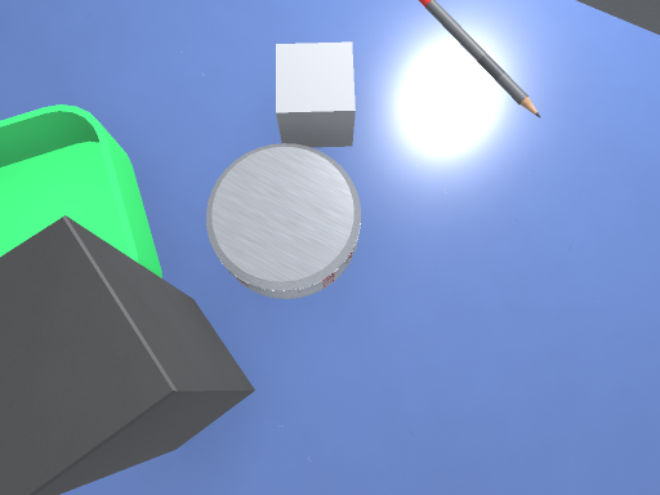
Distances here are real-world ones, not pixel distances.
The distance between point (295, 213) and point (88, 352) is 152 mm.
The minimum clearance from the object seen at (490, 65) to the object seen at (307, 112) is 76 mm.
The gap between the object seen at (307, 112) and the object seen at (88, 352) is 108 mm.
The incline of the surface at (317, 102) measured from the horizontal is 0 deg.
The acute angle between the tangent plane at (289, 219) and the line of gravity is 90 deg.
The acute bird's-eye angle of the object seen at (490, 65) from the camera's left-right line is 53 deg.
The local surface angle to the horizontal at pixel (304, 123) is 90 deg.
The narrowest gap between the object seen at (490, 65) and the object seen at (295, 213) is 125 mm.
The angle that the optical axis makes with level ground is 75 deg.
